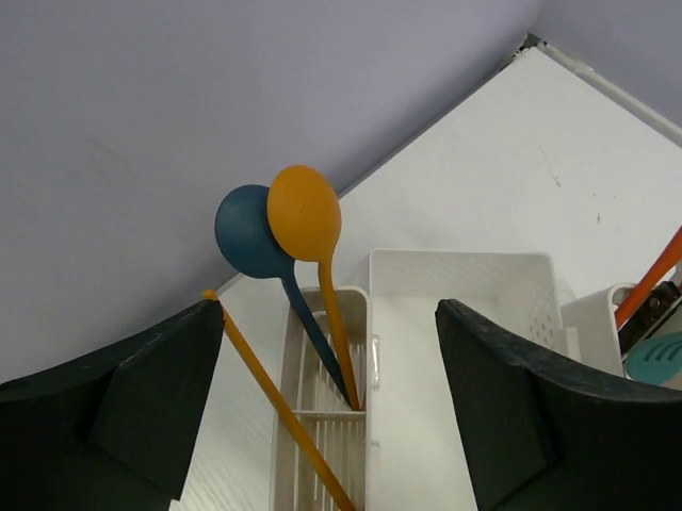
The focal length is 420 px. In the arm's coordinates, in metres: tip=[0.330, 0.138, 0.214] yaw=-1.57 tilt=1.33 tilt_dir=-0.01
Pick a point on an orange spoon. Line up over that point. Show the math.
Orange spoon: at (304, 210)
Where the gripper would land: (327, 367)
Offset right in the image: about -0.011 m
Offset up in the image: about 0.050 m
Image right, in the arm's axes = (cos(yaw), sin(yaw)) = (cos(-1.57), sin(-1.57)) = (0.001, -1.000)
Image up, in the arm's axes = (-sin(yaw), cos(yaw)) = (1.000, 0.001)
Move = offset right * image right + offset up * image up = -0.011 * (0.001, -1.000) + 0.050 * (1.000, 0.001) = (0.050, 0.011) m
New position = tip + move = (0.330, 0.138) + (0.050, 0.011) = (0.380, 0.149) m
Length of the move = sqrt(0.050^2 + 0.011^2) = 0.051 m
Lined up already (within 0.02 m)? 0.051 >= 0.02, so no
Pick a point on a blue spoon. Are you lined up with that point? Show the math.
Blue spoon: at (245, 238)
Where the gripper would land: (327, 367)
Offset right in the image: about -0.036 m
Offset up in the image: about 0.038 m
Image right, in the arm's axes = (cos(yaw), sin(yaw)) = (cos(-1.57), sin(-1.57)) = (0.001, -1.000)
Image up, in the arm's axes = (-sin(yaw), cos(yaw)) = (1.000, 0.001)
Move = offset right * image right + offset up * image up = -0.036 * (0.001, -1.000) + 0.038 * (1.000, 0.001) = (0.038, 0.036) m
New position = tip + move = (0.330, 0.138) + (0.038, 0.036) = (0.368, 0.174) m
Length of the move = sqrt(0.038^2 + 0.036^2) = 0.052 m
Lined up (within 0.02 m)? 0.052 >= 0.02, so no
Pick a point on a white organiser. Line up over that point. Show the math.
White organiser: at (396, 458)
Where the gripper would land: (327, 367)
Offset right in the image: about 0.052 m
Offset up in the image: about -0.050 m
Image right, in the arm's axes = (cos(yaw), sin(yaw)) = (cos(-1.57), sin(-1.57)) = (0.001, -1.000)
Image up, in the arm's axes = (-sin(yaw), cos(yaw)) = (1.000, 0.001)
Move = offset right * image right + offset up * image up = 0.052 * (0.001, -1.000) + (-0.050) * (1.000, 0.001) = (-0.050, -0.052) m
New position = tip + move = (0.330, 0.138) + (-0.050, -0.052) = (0.280, 0.086) m
Length of the move = sqrt((-0.050)^2 + (-0.052)^2) = 0.072 m
Lined up already (within 0.02 m)? 0.072 >= 0.02, so no
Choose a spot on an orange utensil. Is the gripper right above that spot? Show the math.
Orange utensil: at (640, 290)
Where the gripper would land: (327, 367)
Offset right in the image: about 0.158 m
Offset up in the image: about 0.025 m
Image right, in the arm's axes = (cos(yaw), sin(yaw)) = (cos(-1.57), sin(-1.57)) = (0.001, -1.000)
Image up, in the arm's axes = (-sin(yaw), cos(yaw)) = (1.000, 0.001)
Move = offset right * image right + offset up * image up = 0.158 * (0.001, -1.000) + 0.025 * (1.000, 0.001) = (0.025, -0.158) m
New position = tip + move = (0.330, 0.138) + (0.025, -0.158) = (0.355, -0.020) m
Length of the move = sqrt(0.025^2 + (-0.158)^2) = 0.160 m
Lined up (within 0.02 m)? 0.160 >= 0.02, so no
